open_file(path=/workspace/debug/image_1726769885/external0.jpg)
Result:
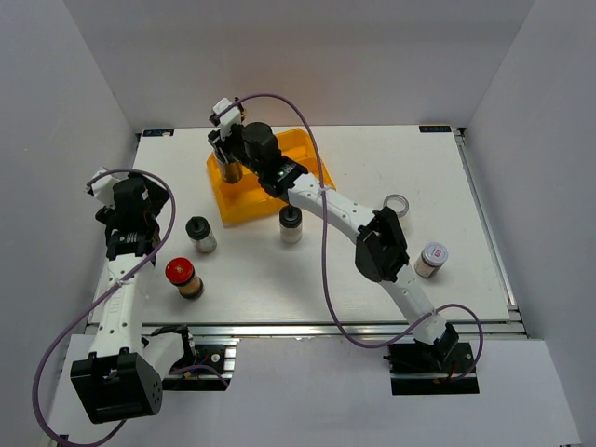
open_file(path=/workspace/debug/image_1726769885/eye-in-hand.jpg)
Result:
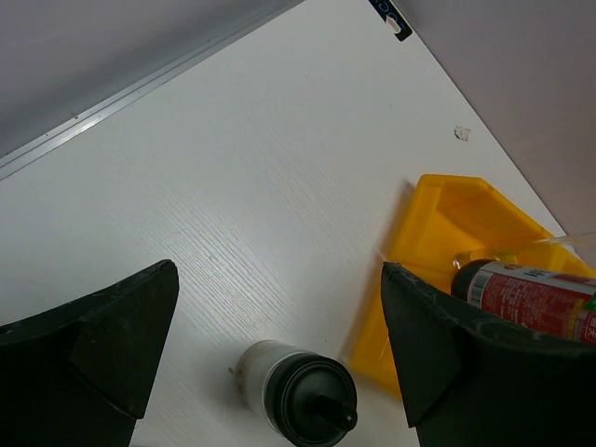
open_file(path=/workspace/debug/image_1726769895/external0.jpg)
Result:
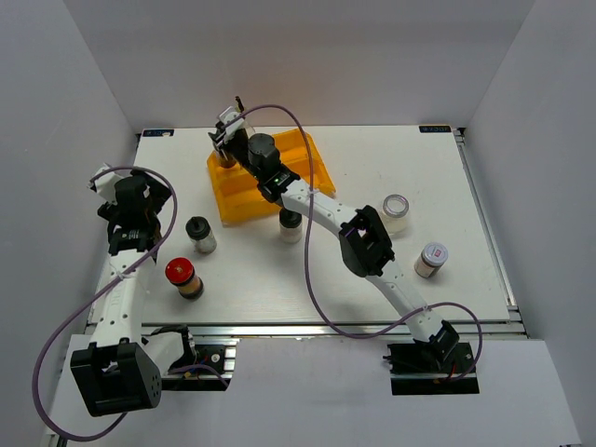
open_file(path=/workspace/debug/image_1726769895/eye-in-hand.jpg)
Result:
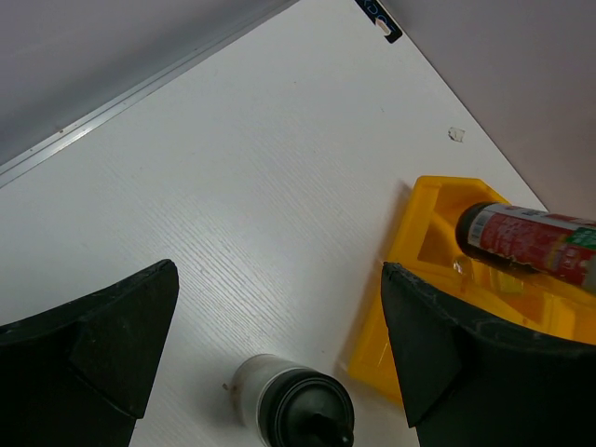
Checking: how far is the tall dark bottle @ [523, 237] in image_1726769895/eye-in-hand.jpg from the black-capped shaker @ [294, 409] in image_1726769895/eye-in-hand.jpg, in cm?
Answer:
22.4
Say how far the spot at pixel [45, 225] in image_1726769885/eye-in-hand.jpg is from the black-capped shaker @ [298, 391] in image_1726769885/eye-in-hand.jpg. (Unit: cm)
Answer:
24.4
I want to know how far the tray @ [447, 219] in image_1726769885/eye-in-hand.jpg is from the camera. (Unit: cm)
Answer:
46.9
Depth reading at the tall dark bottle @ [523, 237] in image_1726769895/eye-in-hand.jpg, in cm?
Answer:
29.4
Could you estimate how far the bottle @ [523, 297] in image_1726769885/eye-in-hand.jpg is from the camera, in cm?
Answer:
28.3
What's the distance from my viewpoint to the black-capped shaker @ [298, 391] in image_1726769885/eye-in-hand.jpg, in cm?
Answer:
24.3
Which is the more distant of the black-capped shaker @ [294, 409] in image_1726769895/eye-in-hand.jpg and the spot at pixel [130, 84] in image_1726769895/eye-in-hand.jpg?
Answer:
spot at pixel [130, 84] in image_1726769895/eye-in-hand.jpg
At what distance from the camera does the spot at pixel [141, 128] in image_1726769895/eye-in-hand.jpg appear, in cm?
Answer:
34.6
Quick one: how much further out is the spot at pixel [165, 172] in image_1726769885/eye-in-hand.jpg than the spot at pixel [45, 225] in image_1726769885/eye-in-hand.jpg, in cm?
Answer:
4.6
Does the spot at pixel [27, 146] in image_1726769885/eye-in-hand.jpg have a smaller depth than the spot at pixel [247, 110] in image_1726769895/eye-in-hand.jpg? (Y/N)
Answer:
Y
